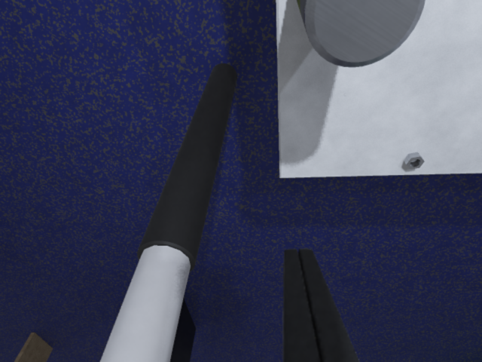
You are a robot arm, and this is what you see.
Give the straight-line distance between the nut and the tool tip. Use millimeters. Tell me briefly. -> 300 mm away.
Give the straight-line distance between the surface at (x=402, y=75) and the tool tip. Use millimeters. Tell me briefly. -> 256 mm away.
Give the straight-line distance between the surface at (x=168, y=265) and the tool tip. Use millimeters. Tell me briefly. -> 356 mm away.
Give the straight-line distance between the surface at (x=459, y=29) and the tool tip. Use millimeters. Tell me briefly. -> 272 mm away.
